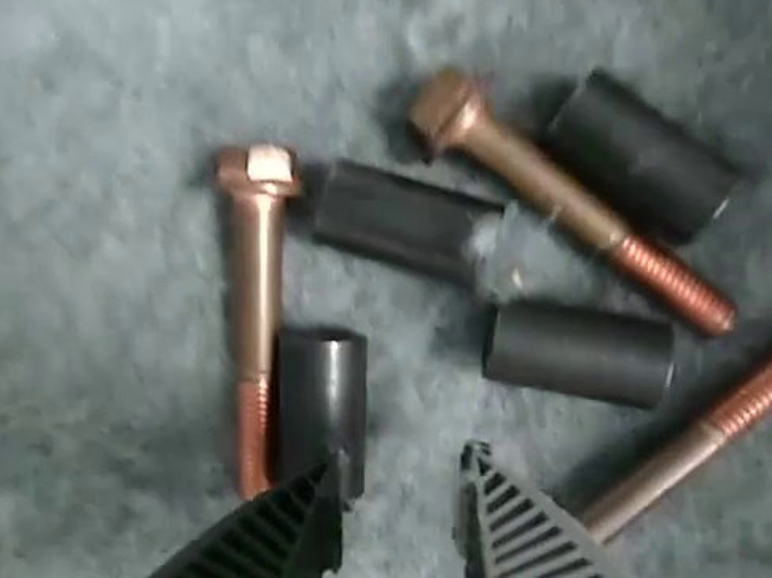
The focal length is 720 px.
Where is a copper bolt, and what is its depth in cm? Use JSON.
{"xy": [452, 118], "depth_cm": 13.2}
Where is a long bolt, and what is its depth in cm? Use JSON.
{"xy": [258, 177], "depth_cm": 13.7}
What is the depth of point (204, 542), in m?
0.104
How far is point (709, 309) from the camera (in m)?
0.136
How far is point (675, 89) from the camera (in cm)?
13.8
